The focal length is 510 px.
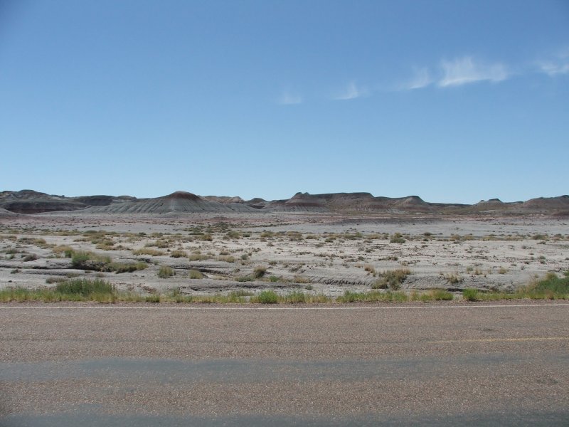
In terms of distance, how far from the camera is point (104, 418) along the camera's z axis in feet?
16.3

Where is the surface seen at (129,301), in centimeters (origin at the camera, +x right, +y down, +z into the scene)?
(-336, 191, 1117)

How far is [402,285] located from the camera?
762 inches

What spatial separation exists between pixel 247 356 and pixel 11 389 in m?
2.75

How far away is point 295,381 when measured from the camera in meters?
5.91

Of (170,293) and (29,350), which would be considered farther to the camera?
(170,293)

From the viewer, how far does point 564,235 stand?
2297 inches

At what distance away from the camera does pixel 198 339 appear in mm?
7648

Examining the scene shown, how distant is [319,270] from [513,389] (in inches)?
682

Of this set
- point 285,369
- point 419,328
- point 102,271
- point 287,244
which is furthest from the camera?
point 287,244

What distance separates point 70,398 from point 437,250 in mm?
32340

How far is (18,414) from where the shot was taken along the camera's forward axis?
4980mm

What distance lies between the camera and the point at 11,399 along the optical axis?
17.4 feet

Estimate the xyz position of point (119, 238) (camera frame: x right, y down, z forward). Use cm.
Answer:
(-1639, 244, 5125)

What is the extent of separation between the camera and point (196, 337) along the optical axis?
772cm

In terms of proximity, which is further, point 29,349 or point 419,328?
point 419,328

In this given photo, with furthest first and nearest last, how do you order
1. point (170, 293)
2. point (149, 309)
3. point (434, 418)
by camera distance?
1. point (170, 293)
2. point (149, 309)
3. point (434, 418)

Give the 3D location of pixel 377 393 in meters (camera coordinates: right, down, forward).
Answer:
(1.00, 1.95, 5.57)

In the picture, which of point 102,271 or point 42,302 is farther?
point 102,271

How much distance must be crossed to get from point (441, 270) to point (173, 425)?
19.4 metres

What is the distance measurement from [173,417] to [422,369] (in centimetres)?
307

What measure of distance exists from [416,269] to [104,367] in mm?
18530

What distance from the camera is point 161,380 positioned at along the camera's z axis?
19.4 ft
